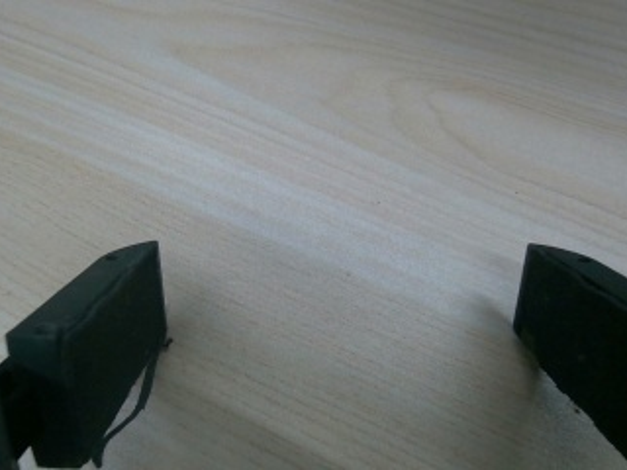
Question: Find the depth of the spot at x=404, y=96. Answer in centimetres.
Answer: 13.8 centimetres.

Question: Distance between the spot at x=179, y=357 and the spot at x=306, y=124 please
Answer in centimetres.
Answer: 7.7 centimetres.

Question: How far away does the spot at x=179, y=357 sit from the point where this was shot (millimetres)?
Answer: 98 millimetres.

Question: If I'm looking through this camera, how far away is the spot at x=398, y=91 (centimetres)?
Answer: 13.9 centimetres.

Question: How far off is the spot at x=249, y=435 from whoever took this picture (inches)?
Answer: 3.5 inches.

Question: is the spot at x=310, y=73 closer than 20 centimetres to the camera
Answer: Yes.

